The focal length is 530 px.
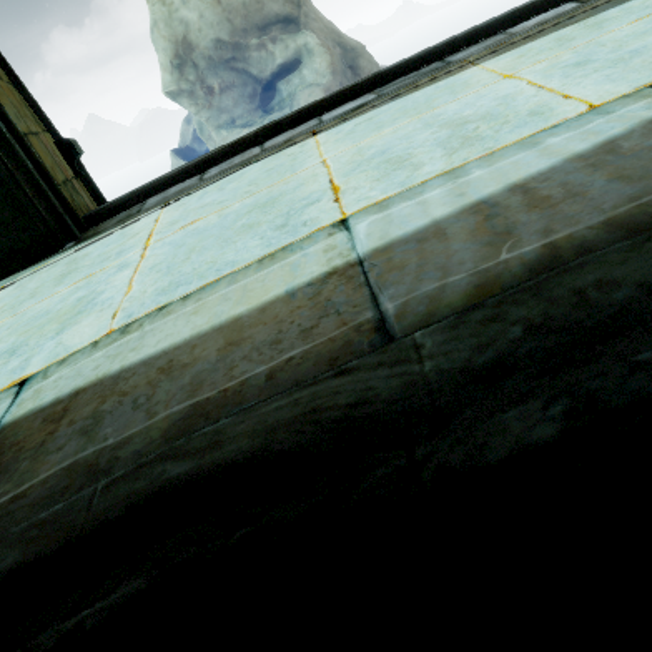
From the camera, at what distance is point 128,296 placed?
5.73 feet

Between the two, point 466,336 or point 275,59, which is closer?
point 466,336

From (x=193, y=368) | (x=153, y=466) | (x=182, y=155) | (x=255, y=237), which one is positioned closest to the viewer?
(x=153, y=466)

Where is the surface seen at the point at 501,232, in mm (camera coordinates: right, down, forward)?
(328, -176, 963)

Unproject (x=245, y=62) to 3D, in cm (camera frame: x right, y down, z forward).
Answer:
(-623, -2049, 3976)

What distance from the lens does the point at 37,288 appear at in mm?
2635

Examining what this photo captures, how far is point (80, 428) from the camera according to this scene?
1.07m

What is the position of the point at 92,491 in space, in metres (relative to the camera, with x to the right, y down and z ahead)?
(-0.30, 0.21, 0.72)

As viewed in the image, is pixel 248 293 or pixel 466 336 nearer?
pixel 466 336

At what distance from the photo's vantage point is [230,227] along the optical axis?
6.45 ft

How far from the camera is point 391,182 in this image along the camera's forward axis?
155 centimetres

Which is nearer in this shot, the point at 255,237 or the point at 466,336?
the point at 466,336

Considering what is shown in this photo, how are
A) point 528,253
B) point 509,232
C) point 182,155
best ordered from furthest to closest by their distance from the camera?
1. point 182,155
2. point 509,232
3. point 528,253

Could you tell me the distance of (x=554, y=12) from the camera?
3141 millimetres

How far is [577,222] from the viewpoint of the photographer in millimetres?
868

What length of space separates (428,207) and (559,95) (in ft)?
2.31

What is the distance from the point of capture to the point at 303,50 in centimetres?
3879

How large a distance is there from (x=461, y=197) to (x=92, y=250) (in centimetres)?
235

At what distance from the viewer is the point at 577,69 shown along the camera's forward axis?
1714 millimetres

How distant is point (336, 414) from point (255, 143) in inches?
142

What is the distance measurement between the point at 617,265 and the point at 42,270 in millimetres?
3170

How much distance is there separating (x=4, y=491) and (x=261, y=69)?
44089mm

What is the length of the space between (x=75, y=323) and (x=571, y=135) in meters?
1.56
